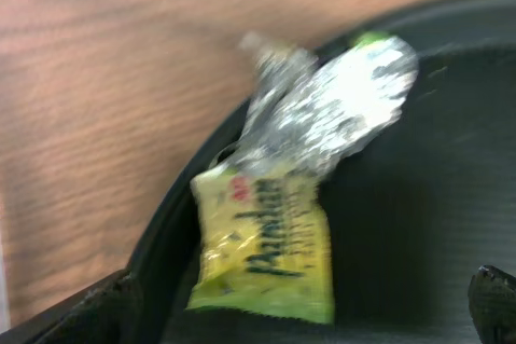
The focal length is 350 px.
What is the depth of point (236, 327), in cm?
14.2
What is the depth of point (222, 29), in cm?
19.4
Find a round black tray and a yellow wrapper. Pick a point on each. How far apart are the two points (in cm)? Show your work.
Round black tray: pixel (499, 182), depth ≈ 15.1 cm
Yellow wrapper: pixel (264, 221), depth ≈ 13.2 cm
Gap across the image ≈ 10.0 cm
Depth gap = 15.1 - 13.2 = 1.9 cm
Straight-line distance = √(gap across the image² + depth gap²) = √(10.0² + 1.9²) = 10.2 cm
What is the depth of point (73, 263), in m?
0.160
